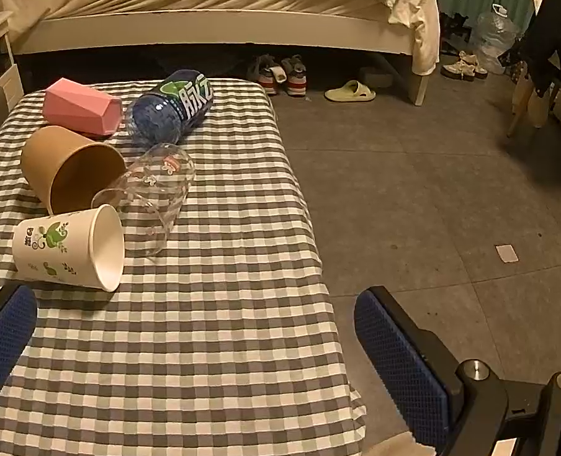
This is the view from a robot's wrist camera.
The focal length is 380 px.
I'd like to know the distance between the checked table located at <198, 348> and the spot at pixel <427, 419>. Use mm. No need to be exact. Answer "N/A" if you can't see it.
228 millimeters.
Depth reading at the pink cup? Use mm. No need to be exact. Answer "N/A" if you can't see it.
401 millimeters.
